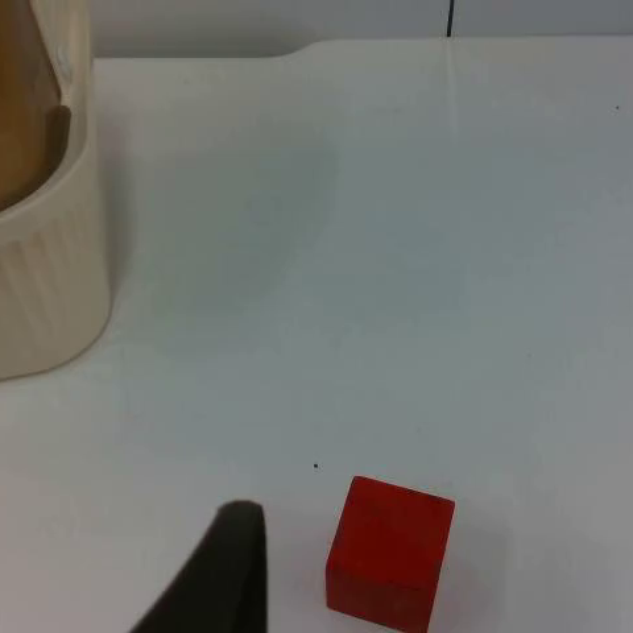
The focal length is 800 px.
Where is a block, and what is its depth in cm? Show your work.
Position in the image: (391, 555)
Endpoints: (332, 543), (440, 567)
Apparent size = sqrt((440 - 332)^2 + (567 - 543)^2) = 111 px
Real size ≈ 4.7 cm
Depth = focal length * real size / apparent size = 800 * 4.7 / 111 = 33.9 cm
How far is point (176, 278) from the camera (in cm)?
54.2
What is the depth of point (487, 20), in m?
0.737
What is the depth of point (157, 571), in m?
0.403
